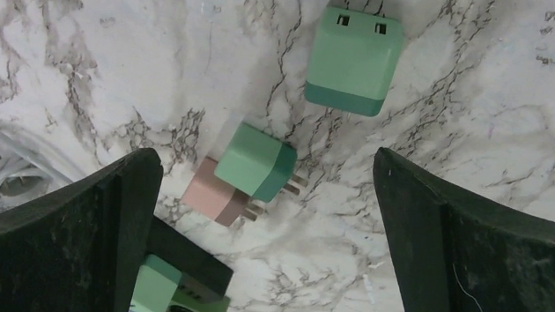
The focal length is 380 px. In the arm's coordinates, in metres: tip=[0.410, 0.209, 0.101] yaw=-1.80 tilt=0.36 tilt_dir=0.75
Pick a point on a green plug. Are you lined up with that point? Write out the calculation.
Green plug: at (358, 44)
Going straight down, the gripper lands at: (303, 75)
Gap right in the image ~ 0.025 m
Gap up in the image ~ 0.020 m
Image right, in the arm's axes = (cos(yaw), sin(yaw)) = (cos(-1.80), sin(-1.80)) = (-0.227, -0.974)
Image up, in the arm's axes = (-sin(yaw), cos(yaw)) = (0.974, -0.227)
Move = gap right * image right + gap up * image up = 0.025 * (-0.227, -0.974) + 0.020 * (0.974, -0.227) = (0.014, -0.029) m
Goal = tip + move = (0.410, 0.209) + (0.014, -0.029) = (0.424, 0.180) m
Distance to move = sqrt(0.014**2 + (-0.029)**2) = 0.032 m
Lined up (within 0.02 m)? 0.032 >= 0.02, so no
